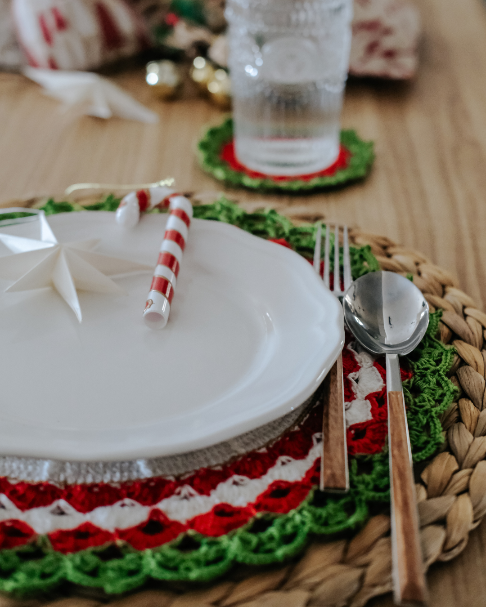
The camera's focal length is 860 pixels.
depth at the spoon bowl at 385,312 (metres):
0.43
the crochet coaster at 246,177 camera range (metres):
0.58
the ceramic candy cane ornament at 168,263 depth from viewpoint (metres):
0.45
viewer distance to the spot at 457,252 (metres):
0.54
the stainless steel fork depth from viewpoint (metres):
0.40
